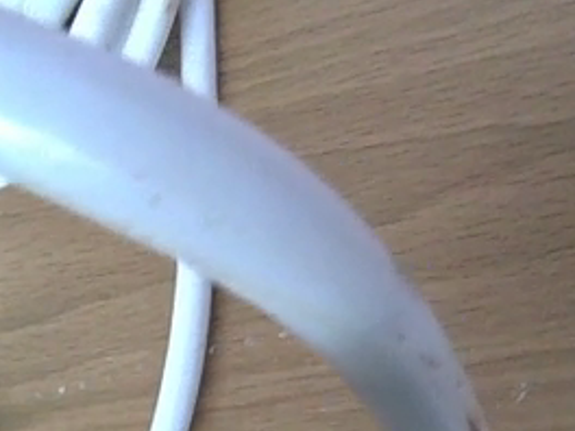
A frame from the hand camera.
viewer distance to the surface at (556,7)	0.156 meters
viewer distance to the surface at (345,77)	0.172 meters
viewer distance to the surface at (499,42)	0.159 meters
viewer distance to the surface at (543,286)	0.148 meters
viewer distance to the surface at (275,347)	0.169 meters
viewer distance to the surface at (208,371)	0.174 meters
